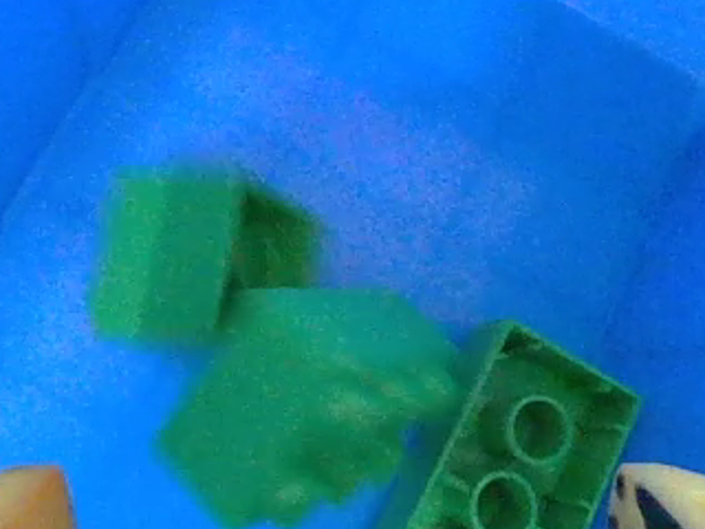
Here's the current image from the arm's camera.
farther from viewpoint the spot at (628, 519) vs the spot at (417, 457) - the spot at (417, 457)
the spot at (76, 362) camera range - 17 cm
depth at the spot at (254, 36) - 19 cm
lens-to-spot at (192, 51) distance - 19 cm
